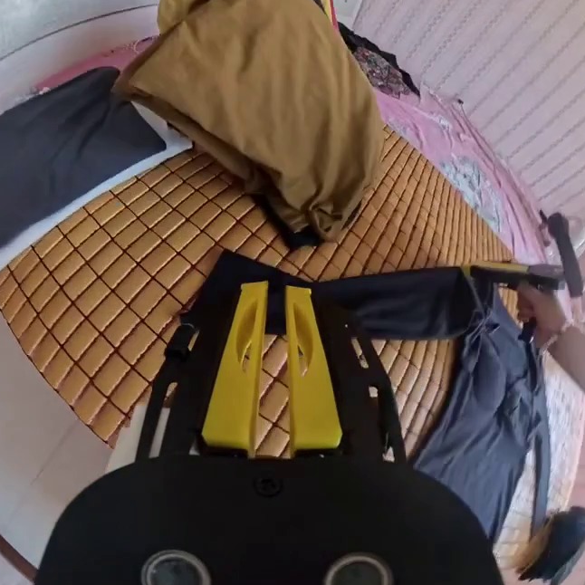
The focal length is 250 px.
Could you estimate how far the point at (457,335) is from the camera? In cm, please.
33.5cm
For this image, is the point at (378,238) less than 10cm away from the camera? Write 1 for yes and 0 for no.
0
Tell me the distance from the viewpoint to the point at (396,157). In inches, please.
18.6in
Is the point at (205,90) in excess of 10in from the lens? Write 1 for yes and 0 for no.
0
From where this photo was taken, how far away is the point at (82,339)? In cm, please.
18.3cm
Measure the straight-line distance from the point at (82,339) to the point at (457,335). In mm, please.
465mm
